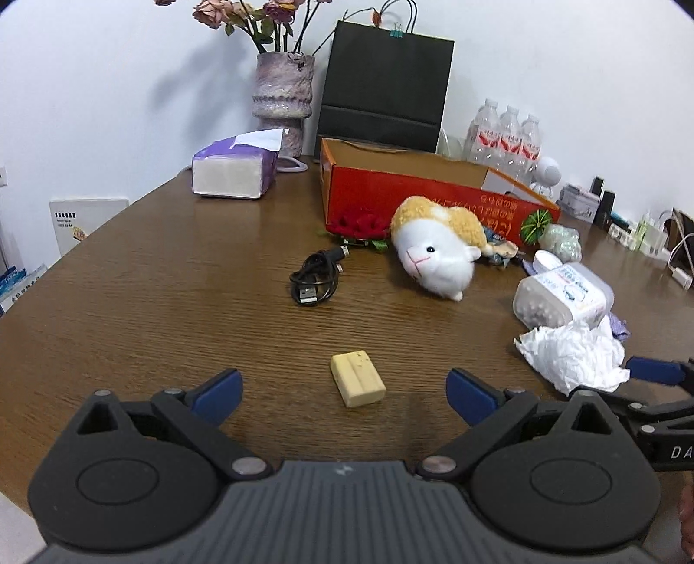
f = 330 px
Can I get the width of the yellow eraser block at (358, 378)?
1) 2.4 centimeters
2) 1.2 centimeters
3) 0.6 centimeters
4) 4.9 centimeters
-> 1
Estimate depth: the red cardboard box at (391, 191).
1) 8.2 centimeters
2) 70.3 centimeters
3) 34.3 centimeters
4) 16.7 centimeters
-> 3
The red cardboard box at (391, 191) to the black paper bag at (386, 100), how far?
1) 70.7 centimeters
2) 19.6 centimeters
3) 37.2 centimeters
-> 3
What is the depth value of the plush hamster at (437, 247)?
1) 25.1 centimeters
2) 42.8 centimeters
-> 1
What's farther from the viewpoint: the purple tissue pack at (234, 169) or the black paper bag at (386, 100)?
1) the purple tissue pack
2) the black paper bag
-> 2
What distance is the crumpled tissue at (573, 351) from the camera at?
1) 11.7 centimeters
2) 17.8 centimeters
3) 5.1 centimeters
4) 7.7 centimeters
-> 2
